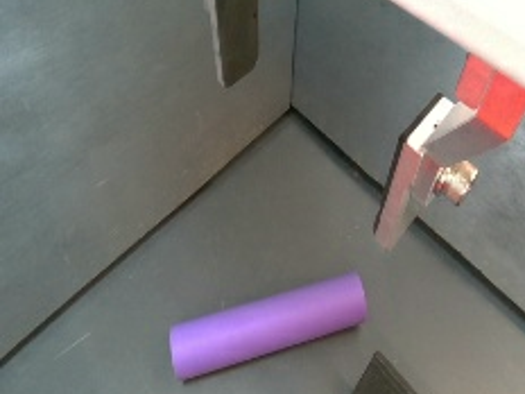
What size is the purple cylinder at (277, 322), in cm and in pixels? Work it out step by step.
True size: about 14.9 cm
Edge pixels: (173, 355), (366, 295)
Size in the image = sqrt((366 - 173)^2 + (355 - 295)^2) = 202 px
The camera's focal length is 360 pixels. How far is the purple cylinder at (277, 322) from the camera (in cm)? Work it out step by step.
Distance from the camera = focal length * true size / size in the image = 360 * 14.9 / 202 = 26.6 cm
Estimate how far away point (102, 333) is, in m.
0.296
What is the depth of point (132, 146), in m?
0.323
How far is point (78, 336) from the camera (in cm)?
29.5
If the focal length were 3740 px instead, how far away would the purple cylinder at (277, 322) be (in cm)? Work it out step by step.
Distance from the camera = focal length * true size / size in the image = 3740 * 14.9 / 202 = 275.9 cm
